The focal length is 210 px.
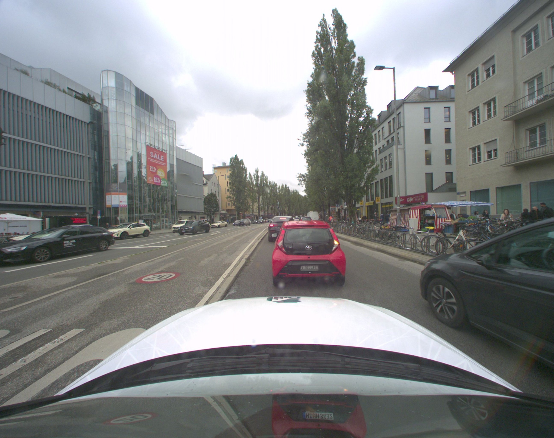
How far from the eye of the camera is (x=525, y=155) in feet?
57.0

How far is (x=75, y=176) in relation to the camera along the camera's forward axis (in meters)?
31.4

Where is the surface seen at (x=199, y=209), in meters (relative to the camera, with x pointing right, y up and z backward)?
(-24.12, 2.32, -61.44)

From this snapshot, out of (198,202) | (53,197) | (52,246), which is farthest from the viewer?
(198,202)

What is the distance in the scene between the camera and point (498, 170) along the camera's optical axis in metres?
19.2

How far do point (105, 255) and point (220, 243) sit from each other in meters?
5.34

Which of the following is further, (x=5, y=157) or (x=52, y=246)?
(x=5, y=157)

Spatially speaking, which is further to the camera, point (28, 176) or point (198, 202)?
point (198, 202)

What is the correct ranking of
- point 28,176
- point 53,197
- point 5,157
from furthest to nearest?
point 53,197 → point 28,176 → point 5,157

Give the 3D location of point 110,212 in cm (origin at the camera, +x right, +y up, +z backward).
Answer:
(-3036, 86, -3694)

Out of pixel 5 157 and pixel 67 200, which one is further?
pixel 67 200

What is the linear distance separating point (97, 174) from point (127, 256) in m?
36.8

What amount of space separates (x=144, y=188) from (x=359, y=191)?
122 ft

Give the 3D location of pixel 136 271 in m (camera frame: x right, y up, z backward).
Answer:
(-4.21, -1.55, -6.06)

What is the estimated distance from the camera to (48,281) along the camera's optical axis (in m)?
5.09

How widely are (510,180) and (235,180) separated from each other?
67430 millimetres

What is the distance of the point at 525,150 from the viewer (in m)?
17.4

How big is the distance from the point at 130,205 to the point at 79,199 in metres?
6.36

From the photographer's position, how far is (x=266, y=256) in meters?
8.31

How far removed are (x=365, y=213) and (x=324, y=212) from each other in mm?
11184

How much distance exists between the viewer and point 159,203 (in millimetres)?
40105

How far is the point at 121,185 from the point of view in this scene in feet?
109

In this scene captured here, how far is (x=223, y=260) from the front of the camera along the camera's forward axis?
23.3 ft
